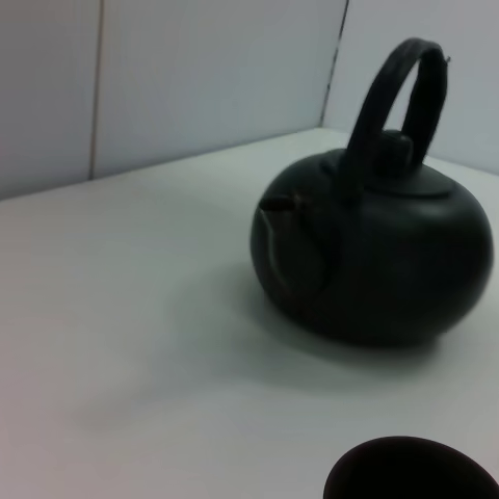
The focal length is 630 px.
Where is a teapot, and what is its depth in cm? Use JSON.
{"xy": [373, 261], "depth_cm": 30.5}
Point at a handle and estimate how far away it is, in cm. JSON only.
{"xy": [428, 92], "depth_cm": 35.7}
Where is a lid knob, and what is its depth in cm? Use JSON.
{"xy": [396, 146], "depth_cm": 33.0}
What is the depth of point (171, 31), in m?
0.528
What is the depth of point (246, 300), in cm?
37.2
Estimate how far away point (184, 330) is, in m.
0.331
